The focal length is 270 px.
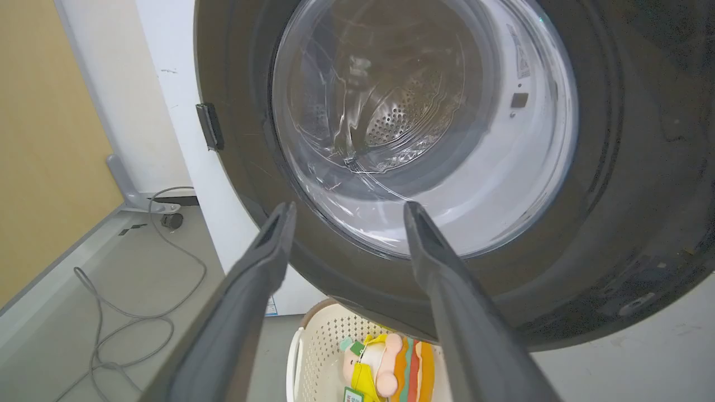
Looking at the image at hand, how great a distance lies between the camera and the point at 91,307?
26.58 inches

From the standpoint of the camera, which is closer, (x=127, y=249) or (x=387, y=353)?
(x=387, y=353)

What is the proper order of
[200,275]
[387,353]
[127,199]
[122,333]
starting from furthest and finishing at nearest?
[127,199] > [200,275] > [122,333] > [387,353]

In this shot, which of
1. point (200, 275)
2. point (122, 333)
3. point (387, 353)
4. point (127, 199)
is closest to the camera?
point (387, 353)

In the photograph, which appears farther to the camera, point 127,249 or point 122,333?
point 127,249

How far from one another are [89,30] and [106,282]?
0.717 m

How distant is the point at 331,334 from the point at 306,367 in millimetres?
87

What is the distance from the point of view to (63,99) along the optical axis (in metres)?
0.721

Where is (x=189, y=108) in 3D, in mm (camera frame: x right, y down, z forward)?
(-221, -113, 364)

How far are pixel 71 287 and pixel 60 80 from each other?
58.1cm

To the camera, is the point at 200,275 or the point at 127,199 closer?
the point at 200,275

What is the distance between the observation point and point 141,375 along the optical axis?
537mm

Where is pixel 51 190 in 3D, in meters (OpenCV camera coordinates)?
(-0.818, -0.007, 0.699)

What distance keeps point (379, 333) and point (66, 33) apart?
1134 millimetres

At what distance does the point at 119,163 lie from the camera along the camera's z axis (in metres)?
0.906

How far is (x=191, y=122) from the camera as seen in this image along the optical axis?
375 mm

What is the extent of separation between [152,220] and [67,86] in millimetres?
482

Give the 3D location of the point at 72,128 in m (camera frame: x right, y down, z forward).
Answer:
(-0.812, -0.185, 0.751)

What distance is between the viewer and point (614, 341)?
0.561 meters

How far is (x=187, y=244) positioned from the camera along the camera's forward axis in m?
0.877

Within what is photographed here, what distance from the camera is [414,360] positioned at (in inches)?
17.96

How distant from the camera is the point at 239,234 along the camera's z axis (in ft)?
1.584

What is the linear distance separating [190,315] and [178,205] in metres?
0.464
